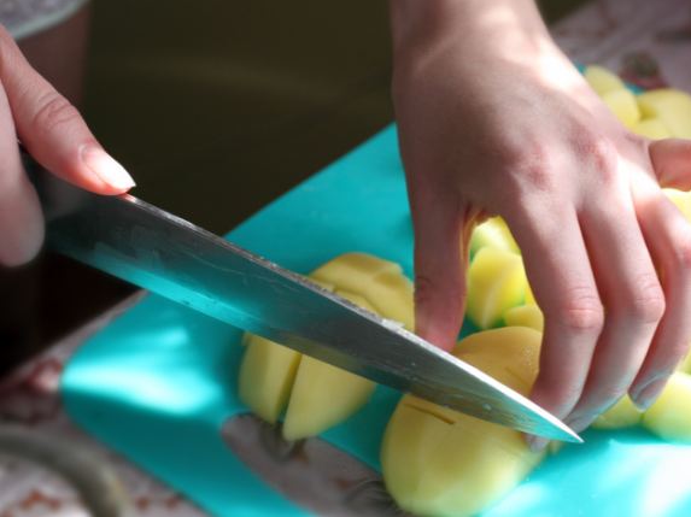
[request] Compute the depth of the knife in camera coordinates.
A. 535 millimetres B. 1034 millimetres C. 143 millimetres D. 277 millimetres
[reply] A. 535 millimetres
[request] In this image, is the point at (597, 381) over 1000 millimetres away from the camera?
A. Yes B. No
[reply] B. No
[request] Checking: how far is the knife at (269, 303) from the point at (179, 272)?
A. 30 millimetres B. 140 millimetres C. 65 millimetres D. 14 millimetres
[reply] A. 30 millimetres
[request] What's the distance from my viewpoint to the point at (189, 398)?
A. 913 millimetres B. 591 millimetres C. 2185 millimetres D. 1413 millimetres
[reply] B. 591 millimetres
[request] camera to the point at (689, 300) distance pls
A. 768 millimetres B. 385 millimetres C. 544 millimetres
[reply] C. 544 millimetres
